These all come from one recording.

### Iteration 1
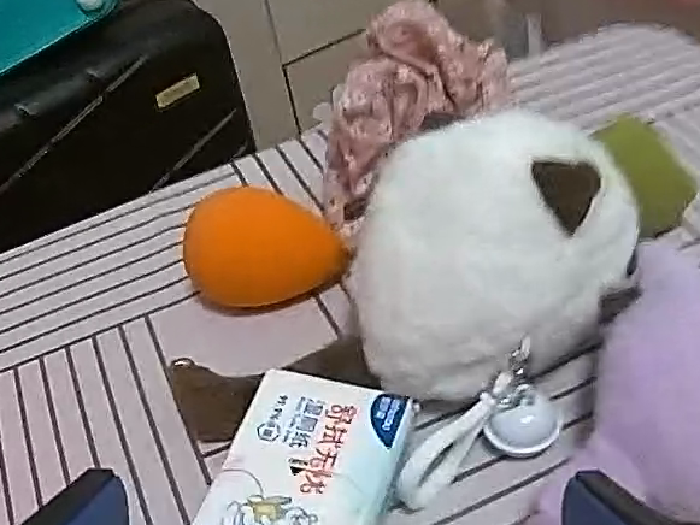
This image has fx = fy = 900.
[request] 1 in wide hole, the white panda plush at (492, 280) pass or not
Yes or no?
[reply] no
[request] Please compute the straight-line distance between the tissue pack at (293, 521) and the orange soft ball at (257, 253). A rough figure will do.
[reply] 4 in

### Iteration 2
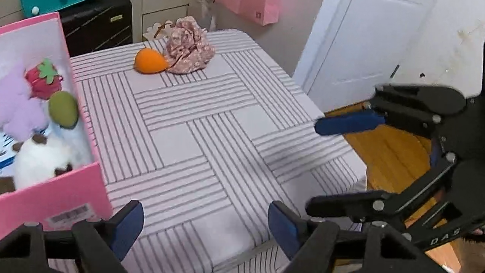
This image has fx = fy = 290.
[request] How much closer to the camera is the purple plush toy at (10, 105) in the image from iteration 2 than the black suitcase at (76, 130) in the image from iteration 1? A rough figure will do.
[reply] 20 in
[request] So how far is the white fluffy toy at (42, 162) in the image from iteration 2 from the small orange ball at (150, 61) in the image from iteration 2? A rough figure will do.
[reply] 10 in
